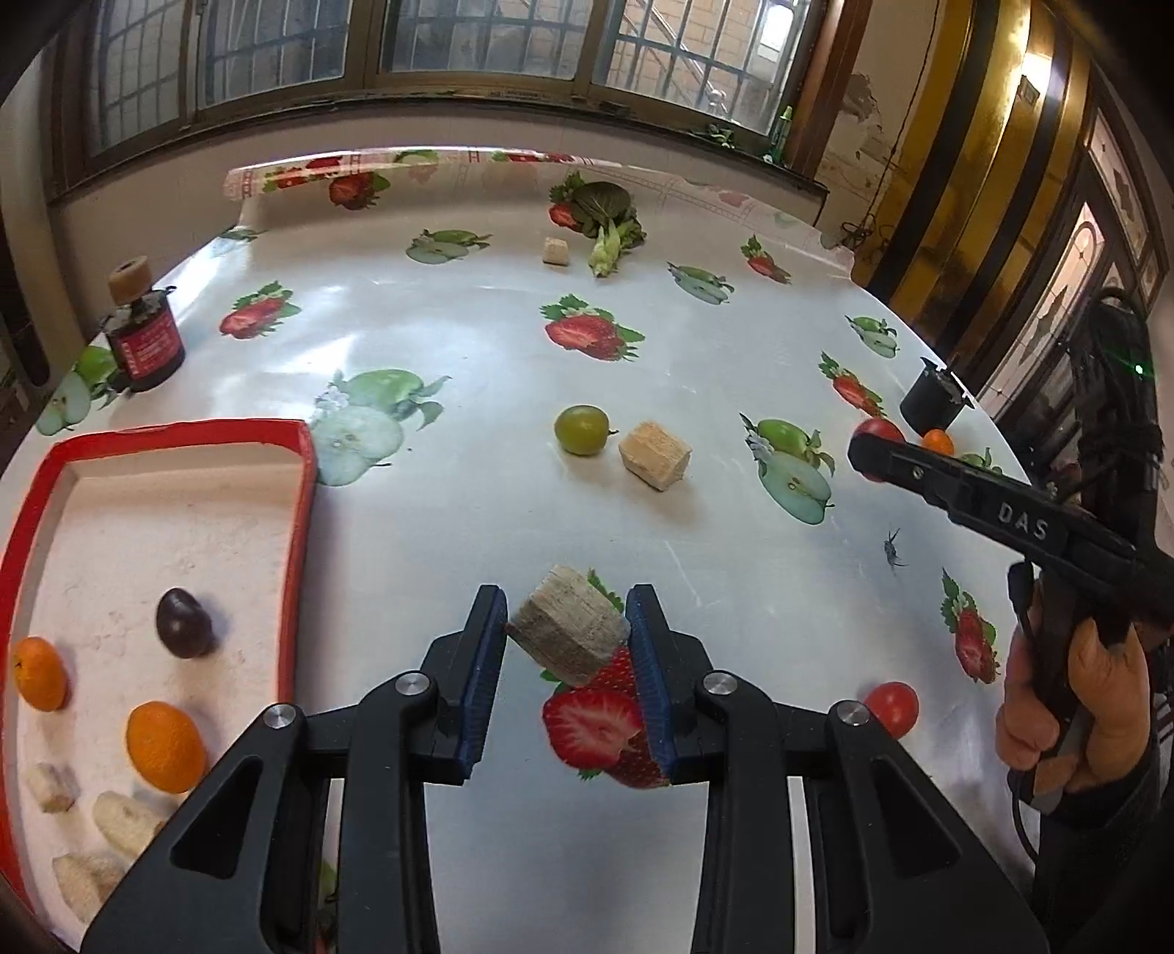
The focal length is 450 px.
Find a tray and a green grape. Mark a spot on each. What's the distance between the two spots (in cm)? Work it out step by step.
Tray: at (189, 514), depth ≈ 16.8 cm
Green grape: at (580, 428), depth ≈ 22.4 cm
Difference in the image plane ≈ 19.9 cm
Depth difference = 22.4 - 16.8 = 5.6 cm
Distance = sqrt(difference in the image plane^2 + depth difference^2) = sqrt(19.9^2 + 5.6^2) = 20.7 cm
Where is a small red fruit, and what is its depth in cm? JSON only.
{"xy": [894, 700], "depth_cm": 14.9}
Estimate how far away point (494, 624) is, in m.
0.104
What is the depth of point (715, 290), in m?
0.425
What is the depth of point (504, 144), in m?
0.941
